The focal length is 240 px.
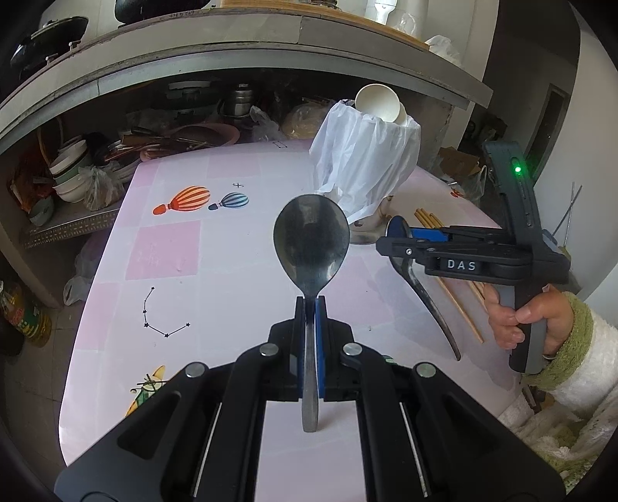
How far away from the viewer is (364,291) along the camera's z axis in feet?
0.865

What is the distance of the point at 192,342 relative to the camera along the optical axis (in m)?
0.189

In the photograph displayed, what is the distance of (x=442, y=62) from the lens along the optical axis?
0.363m

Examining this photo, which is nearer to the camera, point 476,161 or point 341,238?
point 341,238

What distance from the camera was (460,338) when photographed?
228mm

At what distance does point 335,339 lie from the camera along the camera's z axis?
0.286ft

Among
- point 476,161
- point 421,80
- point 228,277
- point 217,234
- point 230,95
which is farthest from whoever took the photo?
point 476,161

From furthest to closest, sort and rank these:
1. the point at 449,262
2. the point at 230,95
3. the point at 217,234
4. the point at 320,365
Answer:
1. the point at 230,95
2. the point at 217,234
3. the point at 449,262
4. the point at 320,365

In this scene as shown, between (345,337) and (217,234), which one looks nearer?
(345,337)

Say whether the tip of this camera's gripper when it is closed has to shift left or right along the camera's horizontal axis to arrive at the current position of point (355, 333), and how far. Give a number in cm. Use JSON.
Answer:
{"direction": "right", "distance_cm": 4.5}

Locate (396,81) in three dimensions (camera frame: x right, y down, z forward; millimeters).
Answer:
(198, -380, 426)

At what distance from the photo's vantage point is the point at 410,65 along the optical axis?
1.186 feet

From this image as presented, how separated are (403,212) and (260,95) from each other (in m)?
0.679

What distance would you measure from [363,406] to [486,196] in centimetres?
258.4

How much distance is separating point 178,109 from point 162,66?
405 mm

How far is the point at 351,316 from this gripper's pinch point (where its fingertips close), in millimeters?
123

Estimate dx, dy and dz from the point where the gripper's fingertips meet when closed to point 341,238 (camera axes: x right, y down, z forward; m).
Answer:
(0.017, -0.039, 0.000)

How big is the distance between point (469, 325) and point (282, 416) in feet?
0.798

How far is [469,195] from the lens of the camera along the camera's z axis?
1260 mm

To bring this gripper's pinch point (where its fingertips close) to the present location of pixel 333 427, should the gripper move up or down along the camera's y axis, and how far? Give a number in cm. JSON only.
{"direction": "down", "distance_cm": 11.1}

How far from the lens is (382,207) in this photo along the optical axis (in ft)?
1.004

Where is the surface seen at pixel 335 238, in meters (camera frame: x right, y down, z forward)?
(0.014, -0.004, 0.131)

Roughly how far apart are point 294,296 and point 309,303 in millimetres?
127

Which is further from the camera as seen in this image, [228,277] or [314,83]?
[314,83]

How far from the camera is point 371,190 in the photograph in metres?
0.245

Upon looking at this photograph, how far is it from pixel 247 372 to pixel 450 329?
259 mm

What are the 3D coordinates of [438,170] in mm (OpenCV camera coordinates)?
(479, -281, 767)
